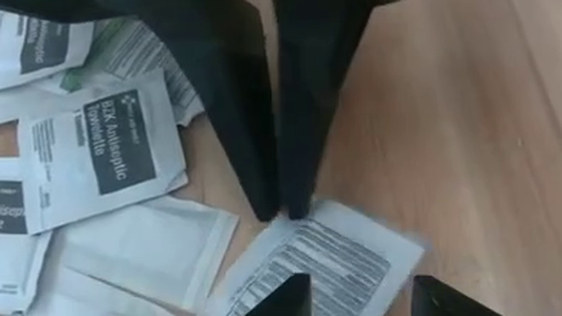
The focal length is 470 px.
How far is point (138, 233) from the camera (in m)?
0.154
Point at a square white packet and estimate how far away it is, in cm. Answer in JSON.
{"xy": [150, 247], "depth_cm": 15.1}
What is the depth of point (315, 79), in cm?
12.3
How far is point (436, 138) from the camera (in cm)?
15.4
